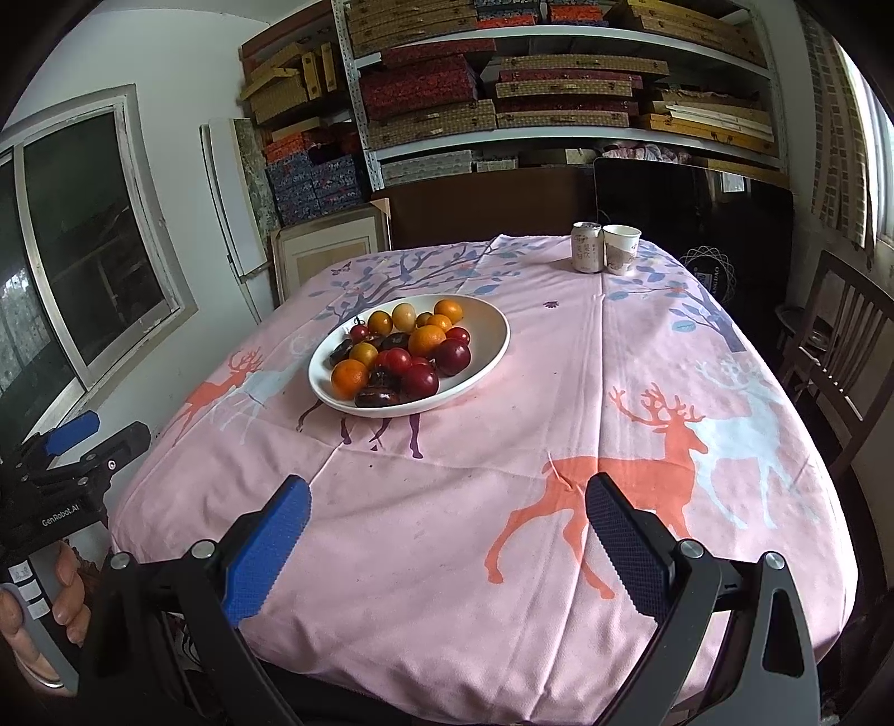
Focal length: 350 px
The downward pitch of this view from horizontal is 35 deg.
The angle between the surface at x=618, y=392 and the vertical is 90 deg.
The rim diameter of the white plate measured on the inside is 241 millimetres.
